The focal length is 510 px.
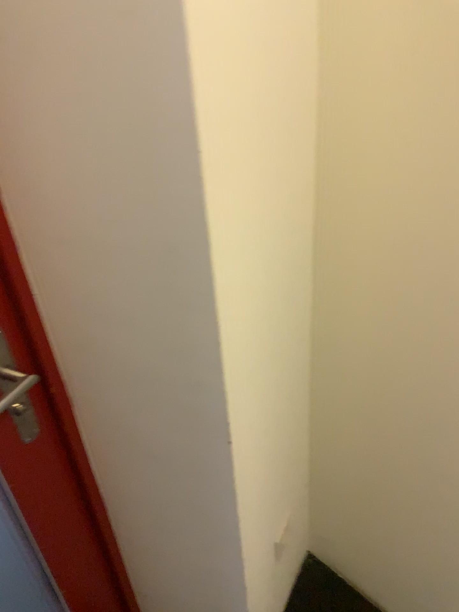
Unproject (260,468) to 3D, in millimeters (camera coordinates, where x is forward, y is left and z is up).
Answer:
(961, -61, -320)

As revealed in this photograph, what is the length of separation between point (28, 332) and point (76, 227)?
231 millimetres

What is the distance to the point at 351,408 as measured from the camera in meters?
1.10

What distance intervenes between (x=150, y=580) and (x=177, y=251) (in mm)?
903

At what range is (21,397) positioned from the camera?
813 millimetres

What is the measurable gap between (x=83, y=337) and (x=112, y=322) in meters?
0.08

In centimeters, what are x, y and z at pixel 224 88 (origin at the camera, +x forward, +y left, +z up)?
(54, 0, 23)

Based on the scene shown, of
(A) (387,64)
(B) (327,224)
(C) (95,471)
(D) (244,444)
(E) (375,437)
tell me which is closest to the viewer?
(A) (387,64)

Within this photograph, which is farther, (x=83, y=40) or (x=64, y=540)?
(x=64, y=540)

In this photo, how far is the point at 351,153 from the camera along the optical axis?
0.82 metres

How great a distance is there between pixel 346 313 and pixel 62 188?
59 centimetres

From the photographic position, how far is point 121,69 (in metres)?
0.51

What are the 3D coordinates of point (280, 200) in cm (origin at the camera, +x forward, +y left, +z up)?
(79, -8, 15)

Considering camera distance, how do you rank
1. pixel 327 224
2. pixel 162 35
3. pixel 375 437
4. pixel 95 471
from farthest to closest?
pixel 375 437 → pixel 95 471 → pixel 327 224 → pixel 162 35

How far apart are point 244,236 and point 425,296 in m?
0.35

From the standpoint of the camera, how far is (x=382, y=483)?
113 centimetres

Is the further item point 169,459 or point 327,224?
point 327,224

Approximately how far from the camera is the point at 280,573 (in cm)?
126

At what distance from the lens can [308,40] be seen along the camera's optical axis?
754 mm

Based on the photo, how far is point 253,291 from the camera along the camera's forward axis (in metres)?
0.74

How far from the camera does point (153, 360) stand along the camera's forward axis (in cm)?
74

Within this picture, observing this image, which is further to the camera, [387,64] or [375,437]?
[375,437]

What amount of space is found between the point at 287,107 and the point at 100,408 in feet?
1.88
